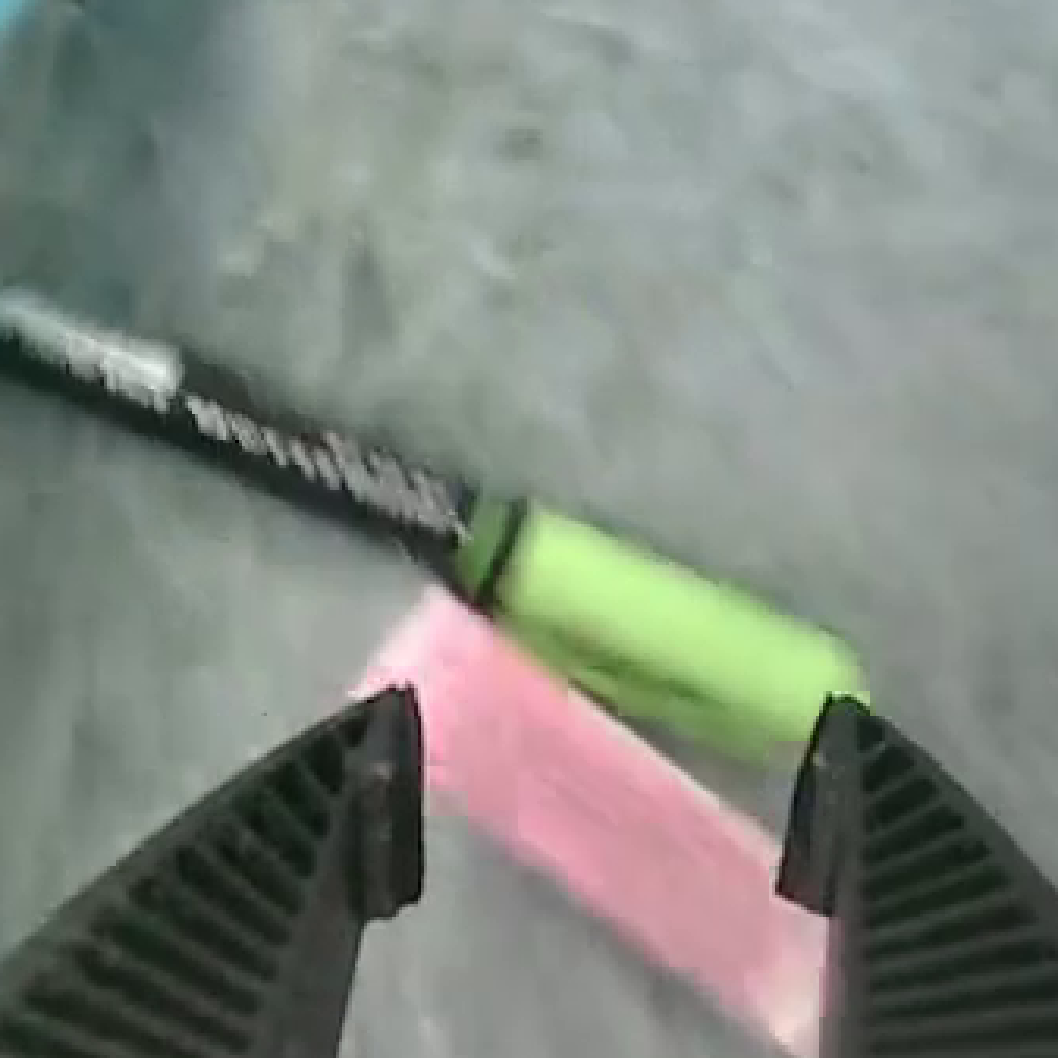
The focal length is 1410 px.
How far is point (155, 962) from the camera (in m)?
0.10
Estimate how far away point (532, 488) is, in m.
0.17
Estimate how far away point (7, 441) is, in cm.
15.8
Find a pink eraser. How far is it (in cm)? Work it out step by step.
Location: (585, 805)
Edges: (568, 889), (664, 761)
Span in the image = sqrt((664 - 568)^2 + (889 - 761)^2) = 160 px
Actual span ≈ 1.7 cm
Distance from the camera = focal length * actual span / span in the image = 1410 * 1.7 / 160 = 15.0 cm
